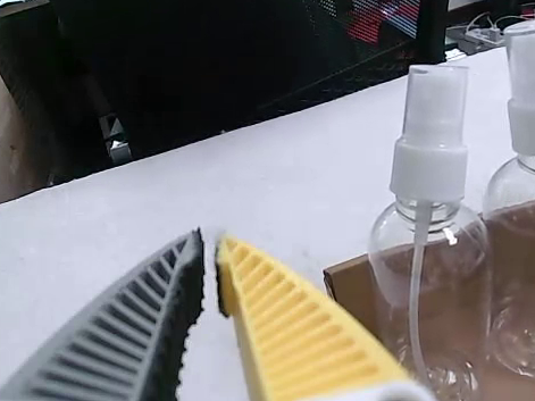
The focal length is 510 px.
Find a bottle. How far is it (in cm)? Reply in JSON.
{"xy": [433, 283], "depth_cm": 18.2}
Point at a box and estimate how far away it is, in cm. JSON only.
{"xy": [511, 397], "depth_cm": 21.9}
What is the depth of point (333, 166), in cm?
39.5
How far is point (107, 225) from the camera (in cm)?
40.4
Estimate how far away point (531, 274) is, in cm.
21.1
